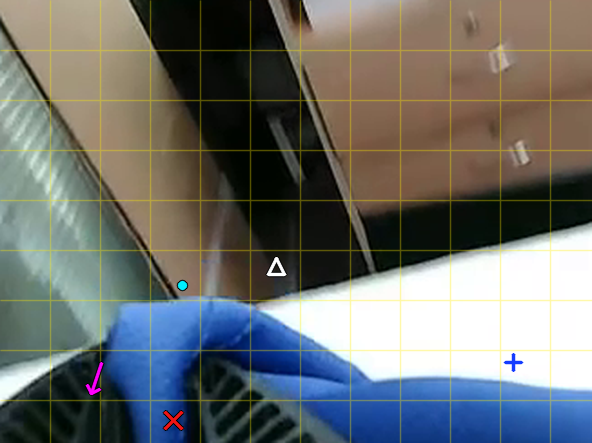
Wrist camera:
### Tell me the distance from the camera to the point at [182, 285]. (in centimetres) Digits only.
125.2

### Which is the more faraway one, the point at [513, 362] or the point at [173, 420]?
point at [513, 362]

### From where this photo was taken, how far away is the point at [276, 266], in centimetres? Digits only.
172.4

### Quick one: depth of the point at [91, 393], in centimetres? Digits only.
10.9

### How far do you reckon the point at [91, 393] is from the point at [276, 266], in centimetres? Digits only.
161.6

